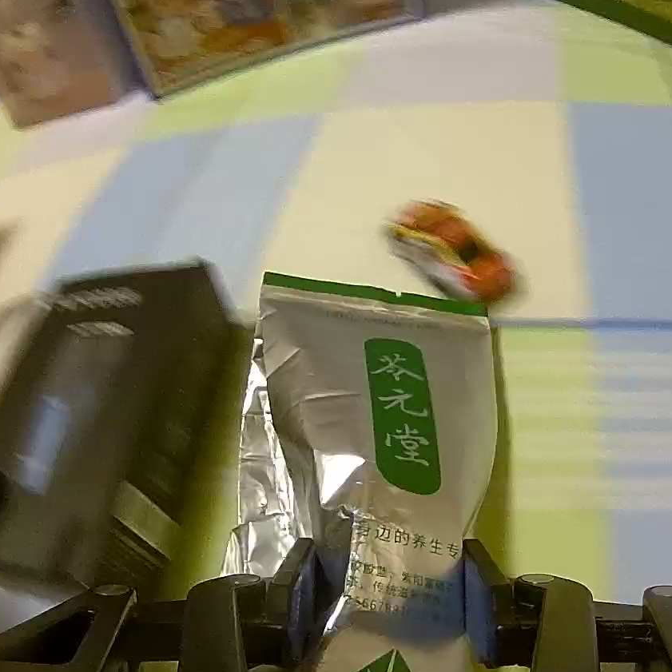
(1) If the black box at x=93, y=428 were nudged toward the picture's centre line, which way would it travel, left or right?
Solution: right
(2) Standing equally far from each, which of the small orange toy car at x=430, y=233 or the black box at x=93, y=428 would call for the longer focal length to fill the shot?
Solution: the small orange toy car
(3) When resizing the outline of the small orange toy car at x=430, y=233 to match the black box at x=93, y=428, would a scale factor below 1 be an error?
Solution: yes
